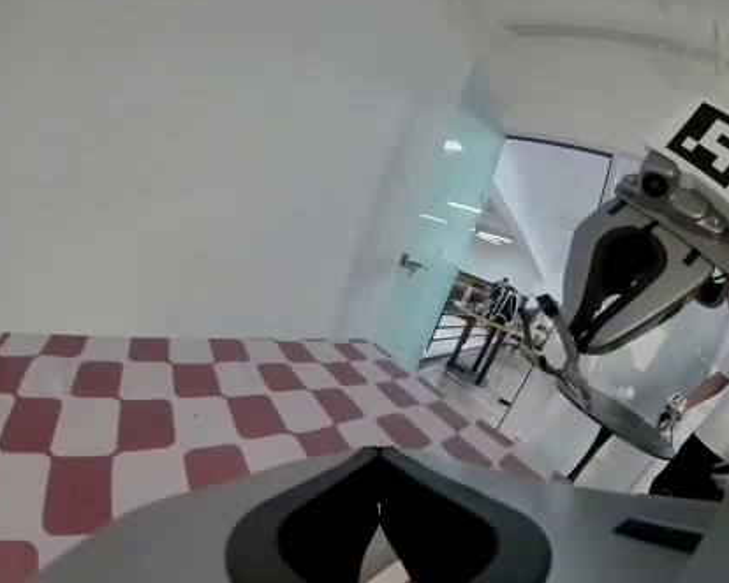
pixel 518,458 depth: 1.3 feet
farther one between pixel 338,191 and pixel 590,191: pixel 590,191
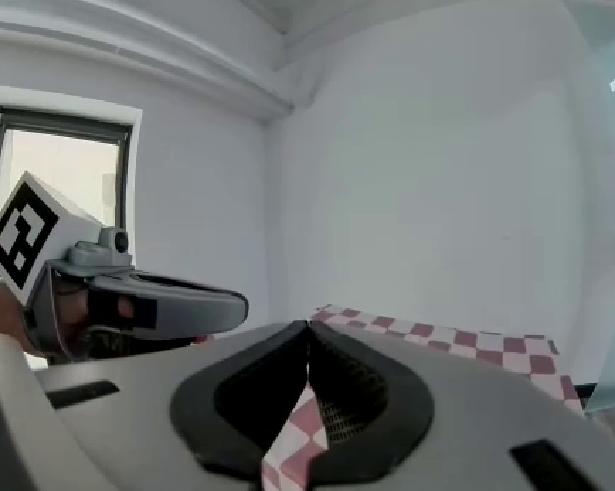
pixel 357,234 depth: 4.5 feet
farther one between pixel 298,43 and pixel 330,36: pixel 298,43
